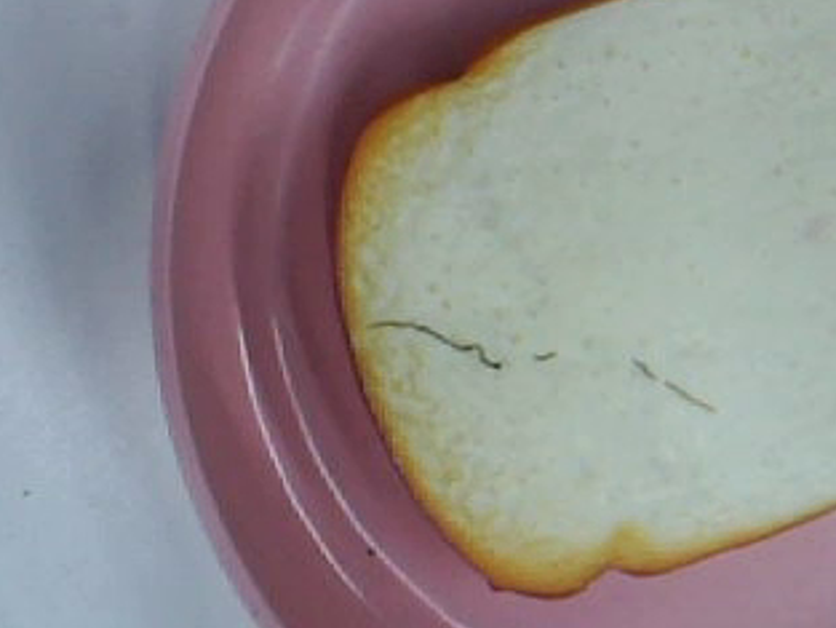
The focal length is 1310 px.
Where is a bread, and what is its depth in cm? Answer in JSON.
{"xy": [709, 263], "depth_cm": 23.5}
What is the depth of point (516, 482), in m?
0.239
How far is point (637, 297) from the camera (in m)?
0.236
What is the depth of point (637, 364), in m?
0.237
